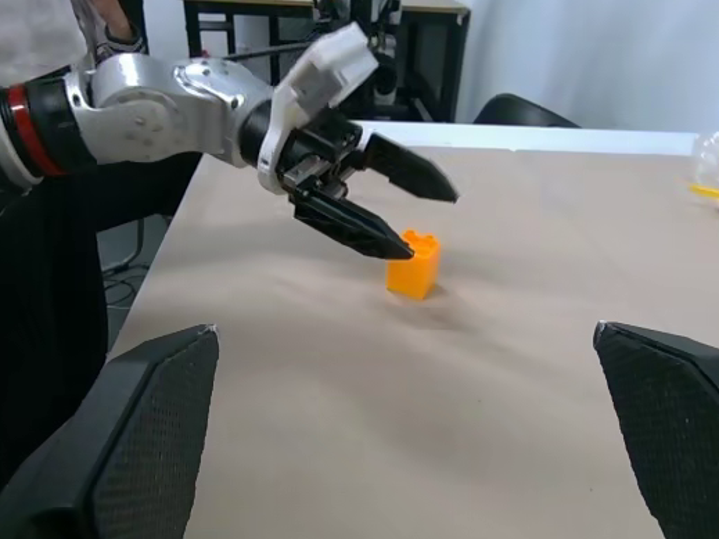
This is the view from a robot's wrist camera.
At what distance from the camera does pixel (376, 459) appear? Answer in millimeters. 274
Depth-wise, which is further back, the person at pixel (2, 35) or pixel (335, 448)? person at pixel (2, 35)
